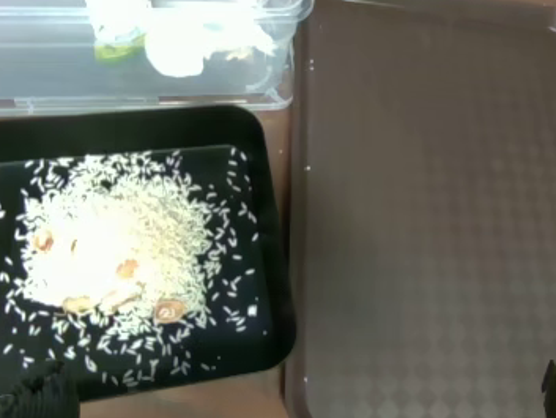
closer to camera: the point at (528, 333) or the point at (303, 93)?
the point at (528, 333)

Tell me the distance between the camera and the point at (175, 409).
around 12.9 inches

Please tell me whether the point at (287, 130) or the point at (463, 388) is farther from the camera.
the point at (287, 130)

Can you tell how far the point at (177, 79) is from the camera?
around 15.5 inches

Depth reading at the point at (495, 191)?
around 16.2 inches

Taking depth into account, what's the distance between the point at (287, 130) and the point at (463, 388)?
around 9.2 inches

